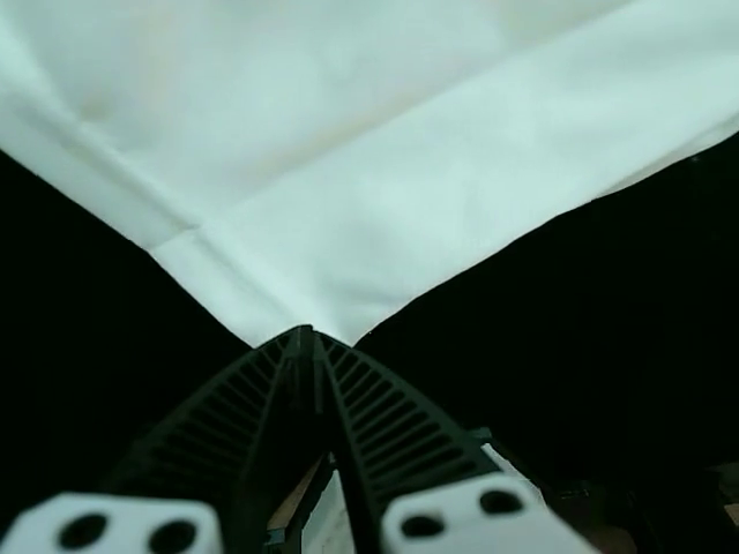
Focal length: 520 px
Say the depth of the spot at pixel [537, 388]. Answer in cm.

19.3

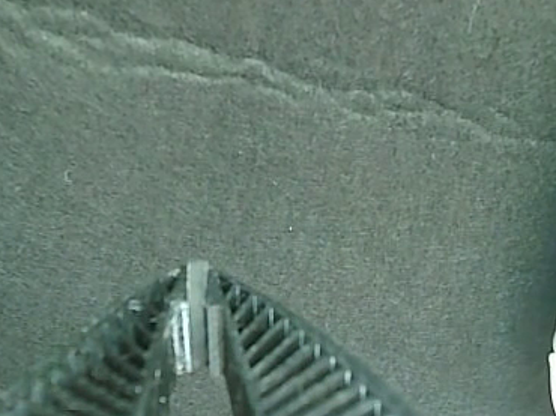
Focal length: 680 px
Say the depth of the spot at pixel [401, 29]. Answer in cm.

17.6

